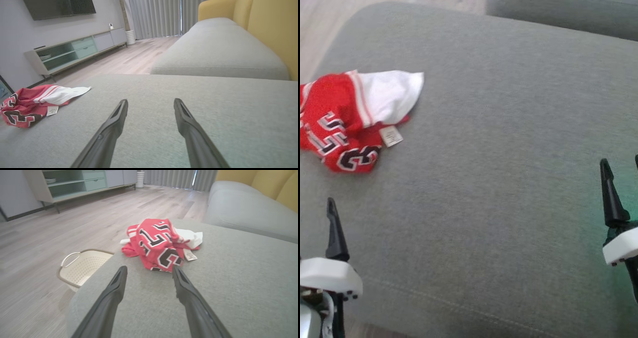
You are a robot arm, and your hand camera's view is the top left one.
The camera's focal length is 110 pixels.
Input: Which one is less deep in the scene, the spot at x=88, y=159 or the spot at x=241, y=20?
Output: spot at x=88, y=159
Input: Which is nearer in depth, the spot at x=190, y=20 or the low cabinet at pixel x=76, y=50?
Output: low cabinet at pixel x=76, y=50
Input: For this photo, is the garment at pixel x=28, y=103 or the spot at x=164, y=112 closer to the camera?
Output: spot at x=164, y=112
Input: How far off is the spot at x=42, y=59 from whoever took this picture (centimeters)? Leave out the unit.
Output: 163
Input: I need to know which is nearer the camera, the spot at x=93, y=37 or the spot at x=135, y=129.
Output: spot at x=135, y=129
